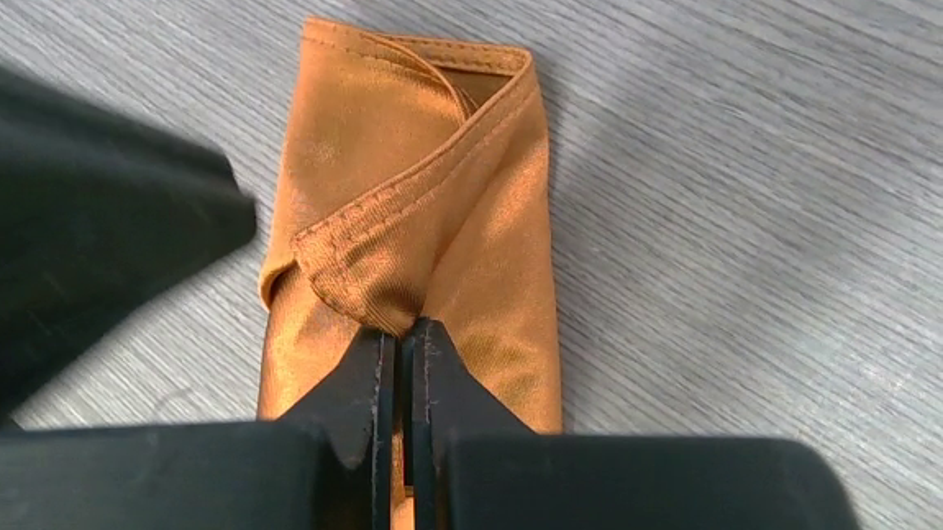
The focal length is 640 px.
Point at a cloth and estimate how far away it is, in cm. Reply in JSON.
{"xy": [412, 212], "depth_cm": 12.8}
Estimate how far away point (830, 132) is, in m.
0.15
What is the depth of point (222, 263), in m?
0.13
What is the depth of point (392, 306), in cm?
12.7
